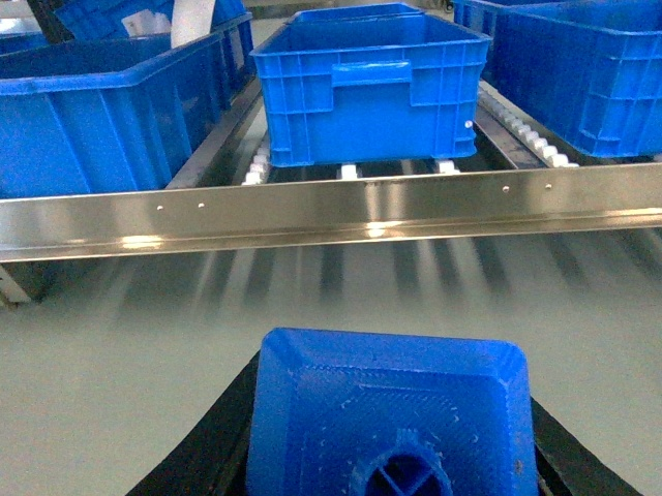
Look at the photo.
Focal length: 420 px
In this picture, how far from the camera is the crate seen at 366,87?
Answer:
57 cm
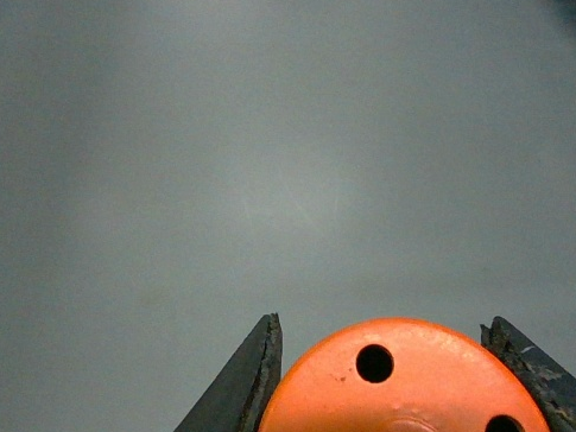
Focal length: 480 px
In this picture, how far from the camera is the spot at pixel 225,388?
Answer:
7 cm
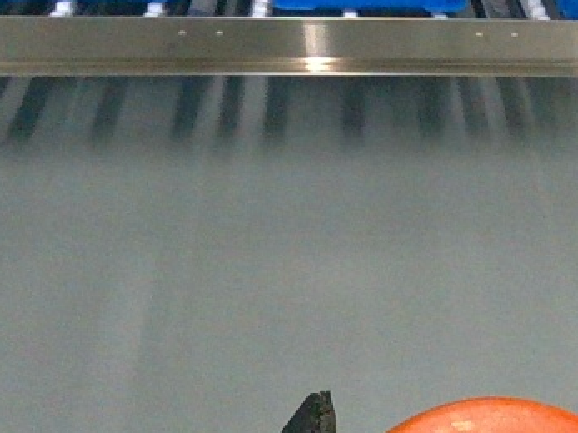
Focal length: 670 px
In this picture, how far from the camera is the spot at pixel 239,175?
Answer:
138 cm
